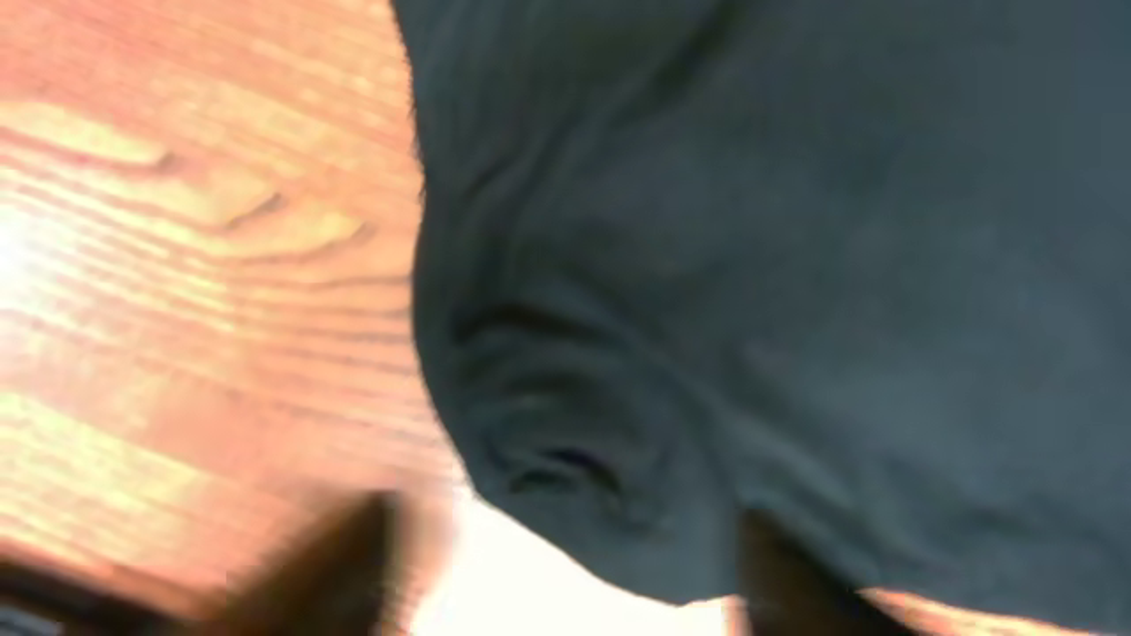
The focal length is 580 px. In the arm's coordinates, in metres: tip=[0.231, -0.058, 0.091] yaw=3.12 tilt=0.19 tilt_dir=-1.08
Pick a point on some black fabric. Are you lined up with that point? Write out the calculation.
Black fabric: pixel (771, 310)
Spot straight below the gripper: (595, 335)
Gap right in the image: about 0.057 m
Gap up in the image: about 0.011 m
Image right, in the arm's axes = (cos(yaw), sin(yaw)) = (cos(3.12), sin(3.12)) = (-1.000, 0.022)
Image up, in the arm's axes = (-sin(yaw), cos(yaw)) = (-0.022, -1.000)
Move = gap right * image right + gap up * image up = 0.057 * (-1.000, 0.022) + 0.011 * (-0.022, -1.000) = (-0.057, -0.010) m
Target = tip + move = (0.231, -0.058) + (-0.057, -0.010) = (0.174, -0.068) m
Distance to move = sqrt((-0.057)^2 + (-0.010)^2) = 0.058 m
Lined up (within 0.02 m)? 0.058 >= 0.02, so no
